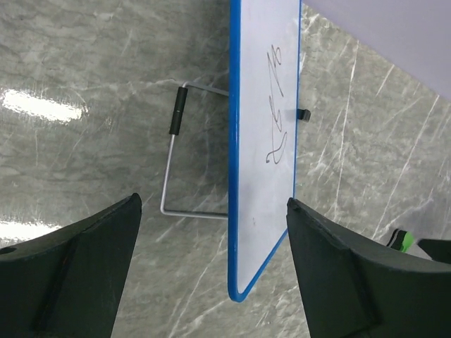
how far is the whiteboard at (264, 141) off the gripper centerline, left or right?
Right 1.5 inches.
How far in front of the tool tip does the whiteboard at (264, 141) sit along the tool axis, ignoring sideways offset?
About 3.2 inches.
